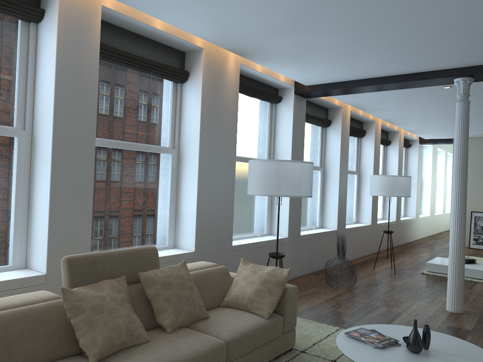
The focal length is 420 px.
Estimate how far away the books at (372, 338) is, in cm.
297.2
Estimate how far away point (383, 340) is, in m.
2.98
